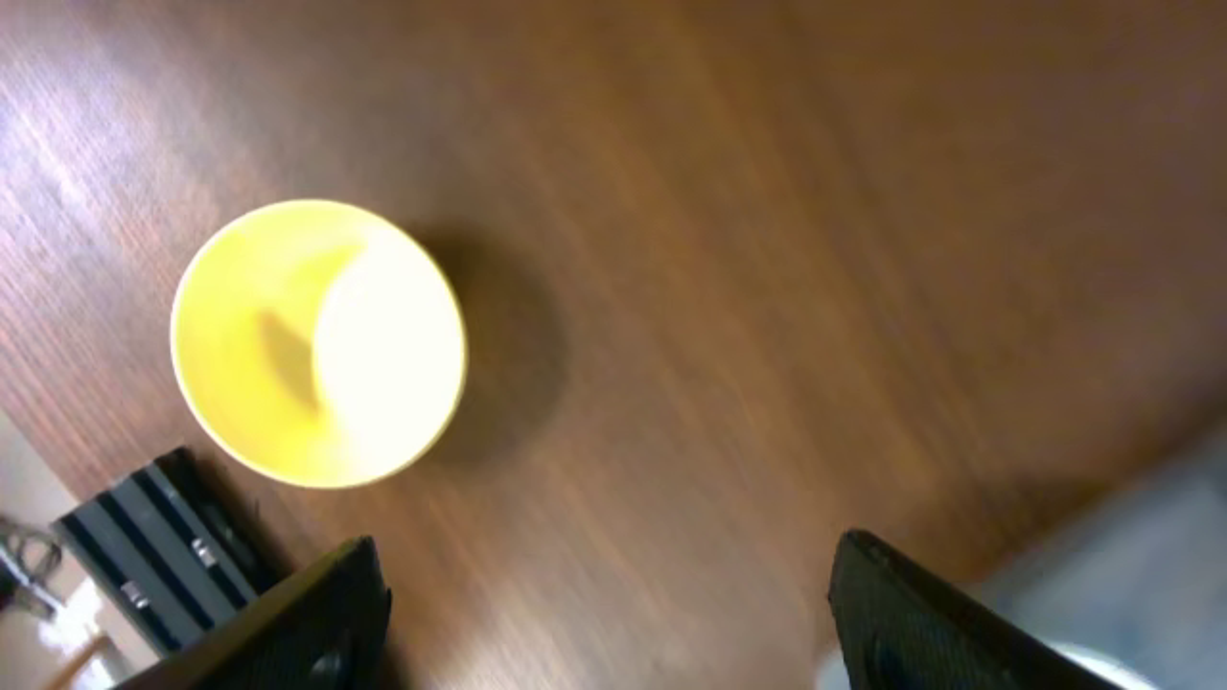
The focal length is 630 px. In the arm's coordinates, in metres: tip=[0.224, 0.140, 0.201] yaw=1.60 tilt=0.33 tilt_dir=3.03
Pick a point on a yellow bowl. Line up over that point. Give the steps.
Yellow bowl: pixel (317, 326)
Where the gripper would land: (593, 357)
Gap right in the image ≈ -0.133 m
Gap up in the image ≈ 0.015 m
Image right, in the arm's axes = (cos(yaw), sin(yaw)) = (cos(1.60), sin(1.60)) = (-0.029, 1.000)
Image up, in the arm's axes = (-sin(yaw), cos(yaw)) = (-1.000, -0.029)
Move = gap right × image right + gap up × image up = -0.133 × (-0.029, 1.000) + 0.015 × (-1.000, -0.029) = (-0.011, -0.133) m
Target = tip + move = (0.224, 0.140) + (-0.011, -0.133) = (0.213, 0.007) m
Distance to move = √((-0.011)² + (-0.133)²) = 0.133 m
Lined up before moving (within 0.02 m)? 0.133 ≥ 0.02, so no
